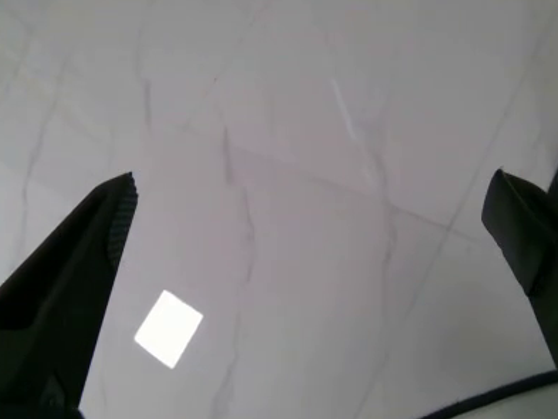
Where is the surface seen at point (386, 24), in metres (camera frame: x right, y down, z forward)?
(0.286, -0.489, 1.209)

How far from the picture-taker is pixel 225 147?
1187 mm

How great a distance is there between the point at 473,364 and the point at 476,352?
2.1 cm

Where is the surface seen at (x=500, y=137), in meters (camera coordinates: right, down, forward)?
(0.475, -0.155, 0.986)

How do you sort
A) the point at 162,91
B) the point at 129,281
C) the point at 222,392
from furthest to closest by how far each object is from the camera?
the point at 162,91
the point at 129,281
the point at 222,392

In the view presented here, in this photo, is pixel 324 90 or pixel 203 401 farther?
pixel 324 90

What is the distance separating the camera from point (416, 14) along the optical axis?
1195mm

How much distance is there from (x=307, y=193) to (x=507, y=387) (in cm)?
54.6

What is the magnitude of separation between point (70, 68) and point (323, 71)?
2.837 feet

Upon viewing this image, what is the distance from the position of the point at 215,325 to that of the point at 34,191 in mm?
727

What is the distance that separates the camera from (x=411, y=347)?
888 mm

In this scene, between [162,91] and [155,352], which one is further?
[162,91]

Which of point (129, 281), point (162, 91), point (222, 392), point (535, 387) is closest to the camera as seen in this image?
point (535, 387)

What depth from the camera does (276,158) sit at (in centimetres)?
113.0

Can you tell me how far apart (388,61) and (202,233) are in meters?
0.628

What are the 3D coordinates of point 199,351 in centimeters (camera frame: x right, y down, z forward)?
(-17.2, 30.9, 100.6)

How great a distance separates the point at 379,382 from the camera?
88.2cm

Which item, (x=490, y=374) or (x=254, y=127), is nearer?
(x=490, y=374)

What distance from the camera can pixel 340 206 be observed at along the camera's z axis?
40.75 inches

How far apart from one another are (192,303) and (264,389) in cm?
25.4

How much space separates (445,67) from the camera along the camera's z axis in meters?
1.095

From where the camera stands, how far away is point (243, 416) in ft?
3.055

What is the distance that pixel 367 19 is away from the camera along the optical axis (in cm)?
123.9
